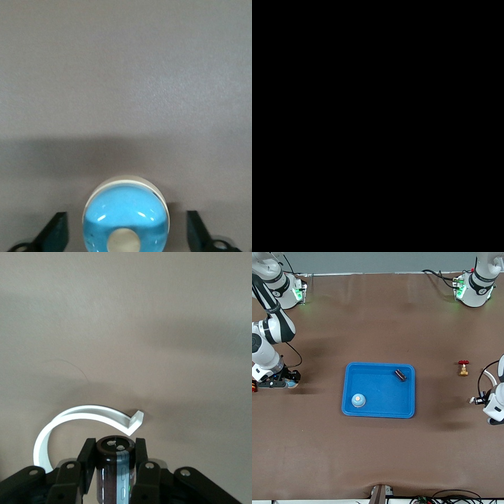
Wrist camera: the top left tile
The blue bell @ column 125, row 227 sits 13.2cm from the camera.
